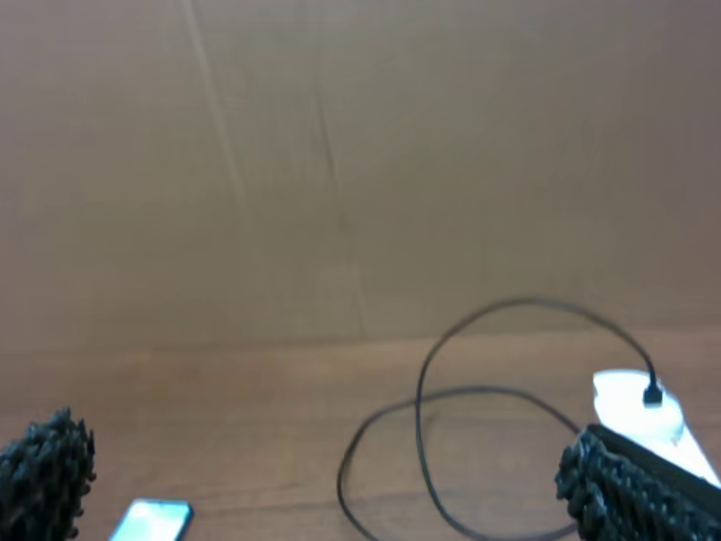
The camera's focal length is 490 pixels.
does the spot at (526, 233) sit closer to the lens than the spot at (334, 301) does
yes
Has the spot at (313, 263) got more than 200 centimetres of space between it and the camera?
no
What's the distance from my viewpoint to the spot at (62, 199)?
Seen from the camera, the spot at (62, 199) lies at a depth of 72.6 centimetres.
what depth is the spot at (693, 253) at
Along the camera's viewing axis, the spot at (693, 253) is 59.3 centimetres out.
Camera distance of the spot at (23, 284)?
The camera sees the spot at (23, 284) at a depth of 81.6 centimetres.
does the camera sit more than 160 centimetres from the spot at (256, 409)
no
